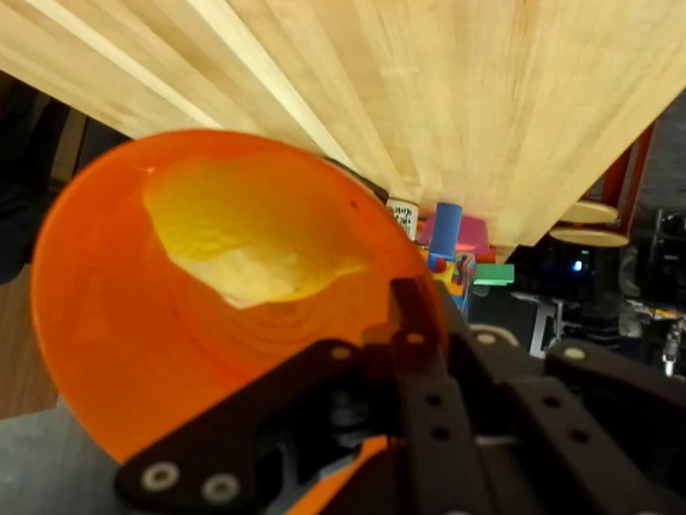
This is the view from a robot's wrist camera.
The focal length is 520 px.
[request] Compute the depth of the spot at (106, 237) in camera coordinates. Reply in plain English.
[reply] The spot at (106, 237) appears at a camera distance of 17.1 cm.
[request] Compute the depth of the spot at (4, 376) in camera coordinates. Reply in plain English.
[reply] The spot at (4, 376) appears at a camera distance of 259.6 cm.
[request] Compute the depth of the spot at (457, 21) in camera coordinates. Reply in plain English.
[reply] The spot at (457, 21) appears at a camera distance of 28.1 cm.
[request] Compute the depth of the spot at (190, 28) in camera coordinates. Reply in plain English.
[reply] The spot at (190, 28) appears at a camera distance of 35.2 cm.
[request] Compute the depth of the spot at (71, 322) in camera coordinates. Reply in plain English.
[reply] The spot at (71, 322) appears at a camera distance of 17.0 cm.
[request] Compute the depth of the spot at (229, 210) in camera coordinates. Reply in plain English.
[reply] The spot at (229, 210) appears at a camera distance of 17.1 cm.
